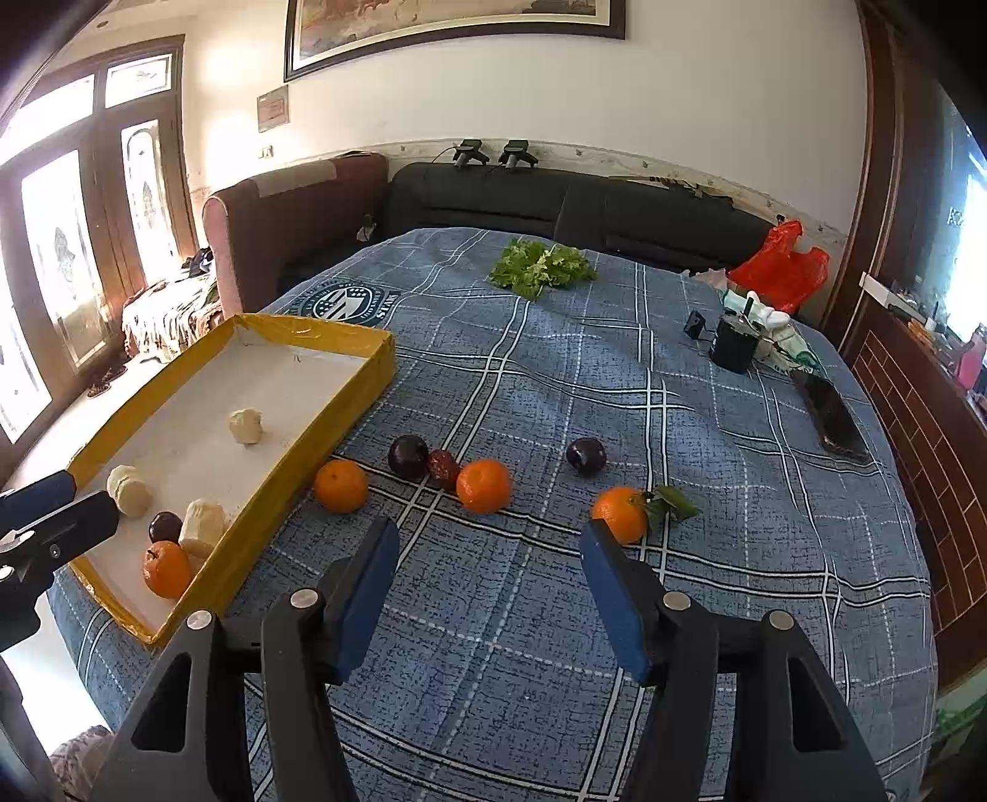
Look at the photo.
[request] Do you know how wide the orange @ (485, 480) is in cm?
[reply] roughly 3.4 centimeters
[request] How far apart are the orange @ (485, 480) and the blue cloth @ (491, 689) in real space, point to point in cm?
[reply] roughly 12.2 centimeters
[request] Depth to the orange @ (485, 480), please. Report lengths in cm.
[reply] Depth: 22.8 centimeters.
